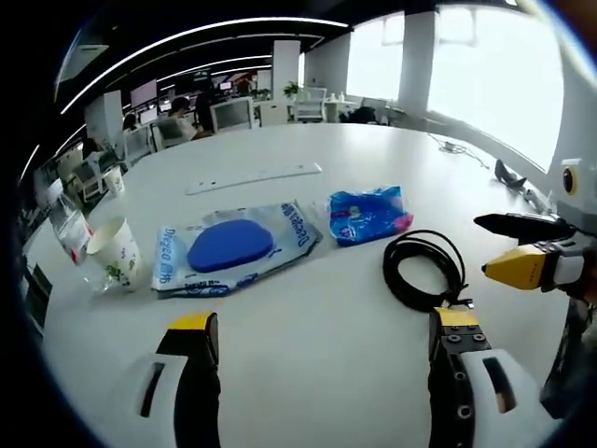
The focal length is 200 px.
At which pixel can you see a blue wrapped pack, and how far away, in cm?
[368,213], 28.6 cm

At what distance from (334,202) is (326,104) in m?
3.248

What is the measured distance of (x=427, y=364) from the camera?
0.131 meters

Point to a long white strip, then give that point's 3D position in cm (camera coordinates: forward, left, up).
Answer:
[252,177], at (39.5, 13.8, 11.1)

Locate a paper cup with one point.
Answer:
(113, 254)

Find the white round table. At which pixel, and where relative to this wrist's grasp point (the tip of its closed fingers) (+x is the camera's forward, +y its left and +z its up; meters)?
(373,159), offset (0.382, -0.158, 0.246)

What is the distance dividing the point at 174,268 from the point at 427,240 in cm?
34.7

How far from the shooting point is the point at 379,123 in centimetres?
226.6

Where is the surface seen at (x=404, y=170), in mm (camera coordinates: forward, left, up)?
(462, -226, 155)

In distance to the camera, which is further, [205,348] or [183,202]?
[183,202]

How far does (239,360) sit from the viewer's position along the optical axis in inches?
5.31

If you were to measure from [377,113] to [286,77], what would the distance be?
3278 mm

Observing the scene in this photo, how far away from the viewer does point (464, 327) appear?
72 mm

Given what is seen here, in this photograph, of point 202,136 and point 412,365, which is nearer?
point 412,365

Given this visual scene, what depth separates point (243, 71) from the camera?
3506 millimetres

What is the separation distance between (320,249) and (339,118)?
2.811 meters

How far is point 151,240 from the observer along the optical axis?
0.239 m

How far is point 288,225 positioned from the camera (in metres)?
0.259

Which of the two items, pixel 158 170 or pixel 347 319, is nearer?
pixel 347 319

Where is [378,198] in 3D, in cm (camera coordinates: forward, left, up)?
(29.1, -9.4, 4.9)

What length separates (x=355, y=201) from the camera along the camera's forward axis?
0.280m
